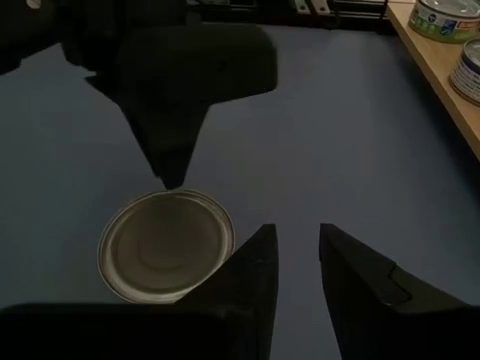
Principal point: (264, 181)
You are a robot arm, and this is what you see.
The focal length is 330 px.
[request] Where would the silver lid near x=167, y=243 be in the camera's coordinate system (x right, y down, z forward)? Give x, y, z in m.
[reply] (-0.067, 0.041, 0.219)
